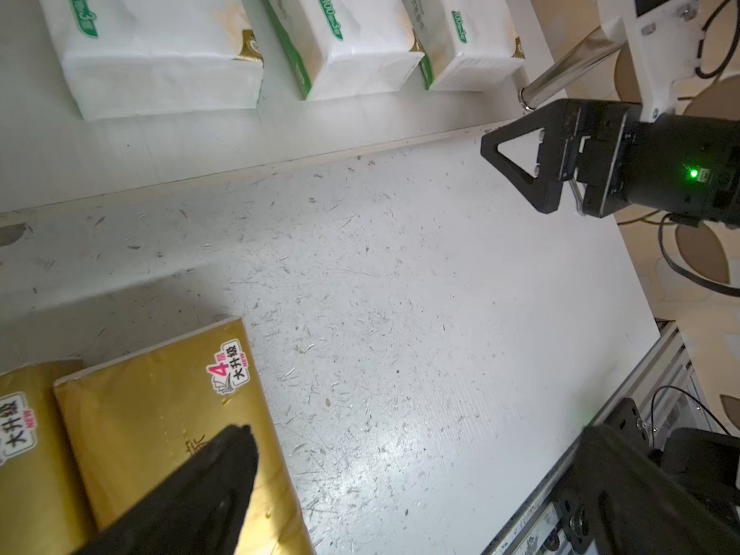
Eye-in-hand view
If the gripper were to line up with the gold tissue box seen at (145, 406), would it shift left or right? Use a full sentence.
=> Compared with the jaws, the gold tissue box seen at (145, 406) is off to the left.
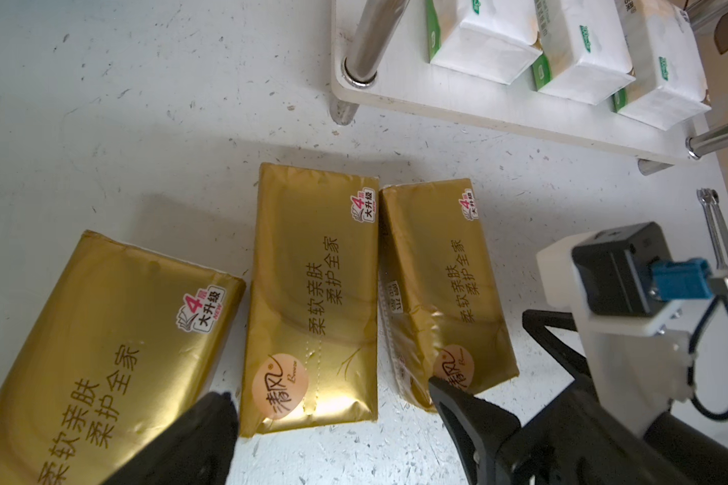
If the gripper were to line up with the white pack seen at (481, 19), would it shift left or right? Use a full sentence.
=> Compared with the jaws, the white pack seen at (481, 19) is off to the right.
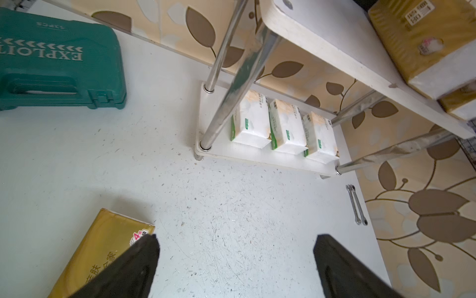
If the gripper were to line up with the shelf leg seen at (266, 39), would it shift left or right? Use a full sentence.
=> Compared with the jaws, the shelf leg seen at (266, 39) is off to the right.
